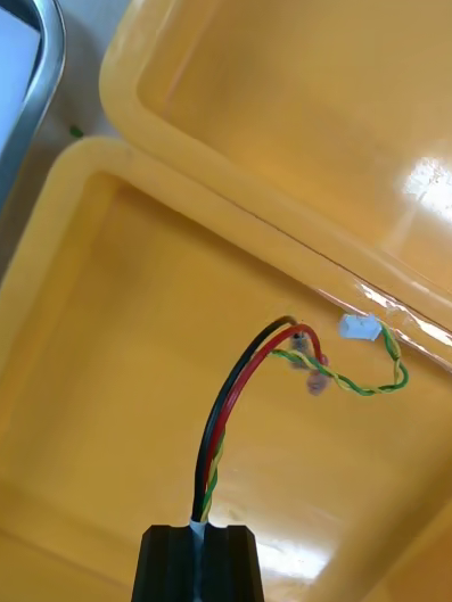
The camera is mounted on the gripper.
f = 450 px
Tell me how far into the scene the surface at x=356, y=5 sits, measured from the camera.
=> It's about 0.243 m away.
I need to know if the surface at x=273, y=529 is closer than 0.6 m to the camera. Return a boolean.
=> true
So how far away from us is the surface at x=35, y=191 in this picture?
=> Around 0.259 m.
What depth does the camera see the surface at x=82, y=190 at?
=> Maybe 0.197 m.
Find the distance between the surface at x=386, y=288 and the camera.
=> About 0.214 m from the camera.
Given the surface at x=369, y=77 and the surface at x=285, y=225, return the one farther from the camera.
=> The surface at x=369, y=77 is the more distant one.
Could you tell me how far apart the surface at x=82, y=190 and the surface at x=285, y=225 really are?
=> I get 0.091 m.
